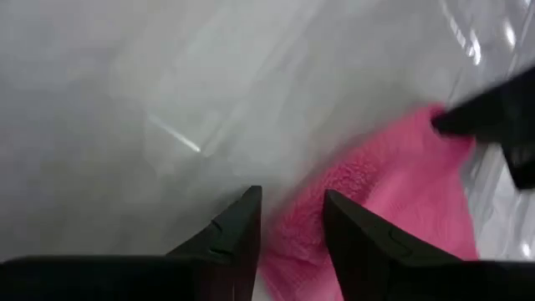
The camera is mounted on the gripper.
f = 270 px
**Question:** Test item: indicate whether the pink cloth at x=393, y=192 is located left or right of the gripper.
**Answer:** right

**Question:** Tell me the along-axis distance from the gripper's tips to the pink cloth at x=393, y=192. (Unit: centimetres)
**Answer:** 2.7 cm

